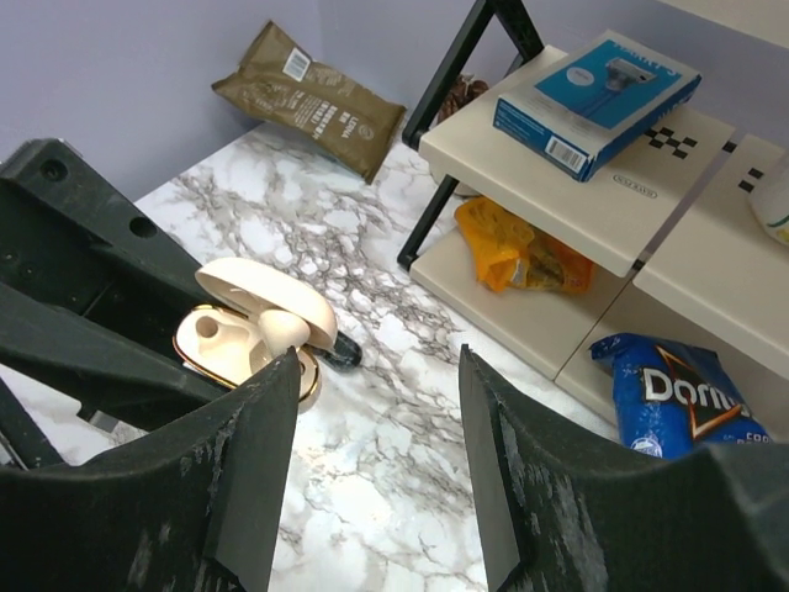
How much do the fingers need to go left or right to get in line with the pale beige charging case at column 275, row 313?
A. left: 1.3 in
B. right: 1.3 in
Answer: A
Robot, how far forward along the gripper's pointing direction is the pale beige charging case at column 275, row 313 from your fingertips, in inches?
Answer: 0.6 in
